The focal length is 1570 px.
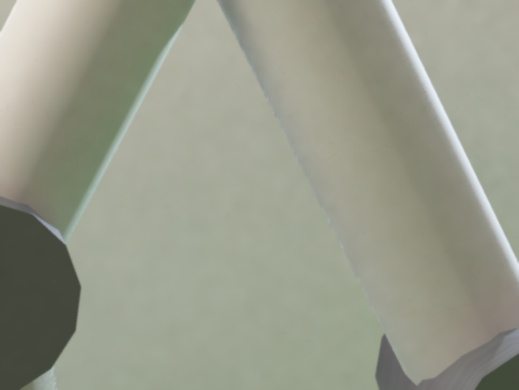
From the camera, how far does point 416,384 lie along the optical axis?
0.605m

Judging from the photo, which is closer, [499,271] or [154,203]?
[499,271]

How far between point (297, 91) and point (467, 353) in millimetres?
116

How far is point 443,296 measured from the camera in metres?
0.582

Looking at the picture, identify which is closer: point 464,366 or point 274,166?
point 464,366

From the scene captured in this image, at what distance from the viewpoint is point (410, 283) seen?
583 mm

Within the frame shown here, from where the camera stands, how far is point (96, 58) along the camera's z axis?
562 millimetres

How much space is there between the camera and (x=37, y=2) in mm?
567

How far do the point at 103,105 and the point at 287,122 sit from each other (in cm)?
6.9

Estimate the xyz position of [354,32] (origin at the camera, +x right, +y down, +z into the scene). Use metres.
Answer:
(0.034, -0.058, 0.567)

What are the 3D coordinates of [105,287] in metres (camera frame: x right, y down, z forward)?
(-0.101, 0.060, 1.030)

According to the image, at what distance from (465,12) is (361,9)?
308 millimetres

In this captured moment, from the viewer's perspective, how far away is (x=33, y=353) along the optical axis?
57.3cm

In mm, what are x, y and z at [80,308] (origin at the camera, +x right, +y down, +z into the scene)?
(-119, 75, 1044)

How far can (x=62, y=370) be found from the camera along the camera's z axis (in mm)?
1066

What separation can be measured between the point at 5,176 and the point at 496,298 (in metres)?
0.187

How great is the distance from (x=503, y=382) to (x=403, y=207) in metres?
0.073

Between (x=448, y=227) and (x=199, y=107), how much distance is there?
1.309 ft

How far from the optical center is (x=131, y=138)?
987 mm

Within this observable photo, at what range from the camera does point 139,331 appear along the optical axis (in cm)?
102.8
